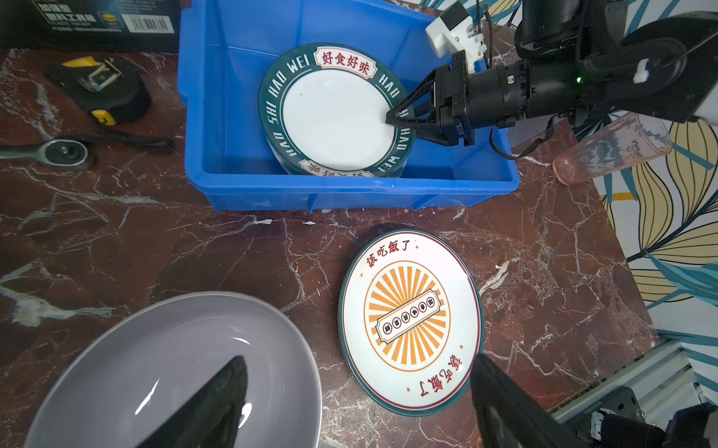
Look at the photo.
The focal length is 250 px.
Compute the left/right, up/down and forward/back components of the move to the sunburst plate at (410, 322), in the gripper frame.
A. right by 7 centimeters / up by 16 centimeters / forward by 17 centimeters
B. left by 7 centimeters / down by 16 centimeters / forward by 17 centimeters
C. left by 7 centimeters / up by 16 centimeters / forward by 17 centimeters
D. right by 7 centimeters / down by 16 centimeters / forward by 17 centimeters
D.
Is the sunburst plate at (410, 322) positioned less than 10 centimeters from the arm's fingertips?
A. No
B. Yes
A.
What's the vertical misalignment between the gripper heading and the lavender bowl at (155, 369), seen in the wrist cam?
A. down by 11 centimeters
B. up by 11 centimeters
A.
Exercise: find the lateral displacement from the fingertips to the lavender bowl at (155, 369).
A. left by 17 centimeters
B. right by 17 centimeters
A.
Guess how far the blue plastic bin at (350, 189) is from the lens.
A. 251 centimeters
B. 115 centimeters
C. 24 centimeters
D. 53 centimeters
C.
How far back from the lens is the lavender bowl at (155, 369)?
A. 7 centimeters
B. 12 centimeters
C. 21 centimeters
C.
